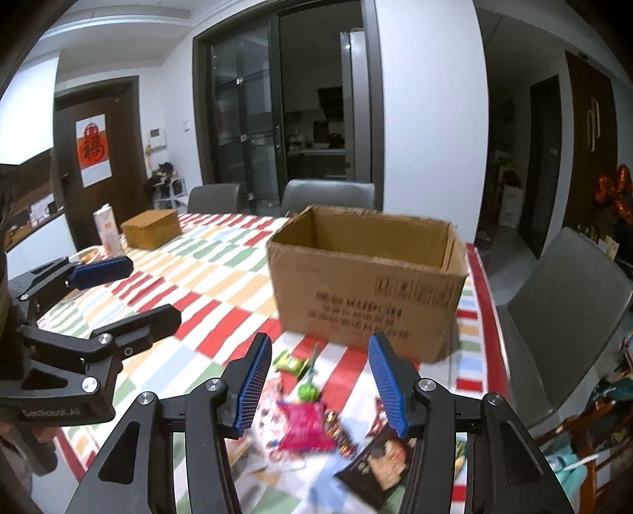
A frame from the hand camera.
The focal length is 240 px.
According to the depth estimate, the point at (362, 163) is 1.50 m from the camera.
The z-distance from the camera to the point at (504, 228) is 2.60 m.
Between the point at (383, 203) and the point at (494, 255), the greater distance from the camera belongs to the point at (494, 255).
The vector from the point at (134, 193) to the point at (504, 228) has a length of 4.38 m.
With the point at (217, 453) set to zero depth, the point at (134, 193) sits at 1.69 m.
